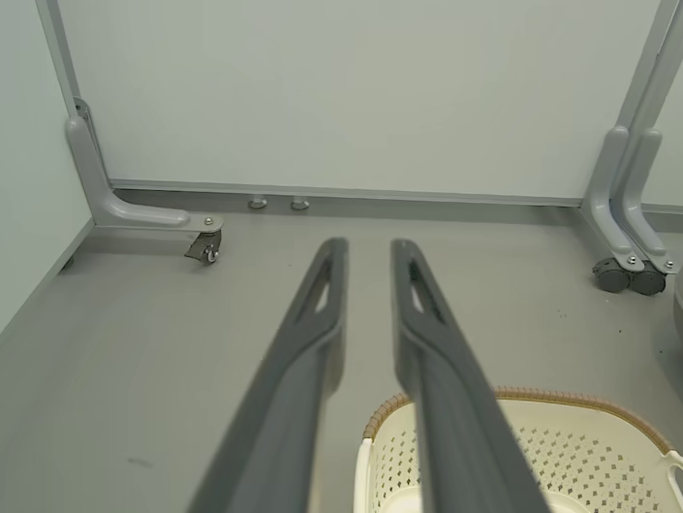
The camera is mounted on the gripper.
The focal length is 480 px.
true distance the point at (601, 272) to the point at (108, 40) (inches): 35.9
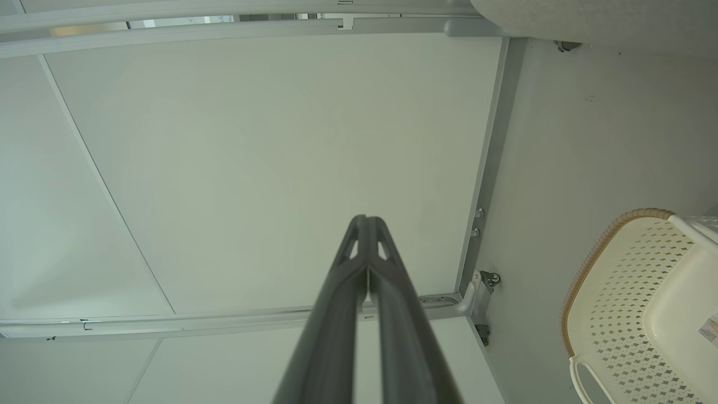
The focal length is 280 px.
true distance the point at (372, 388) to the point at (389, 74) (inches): 35.2
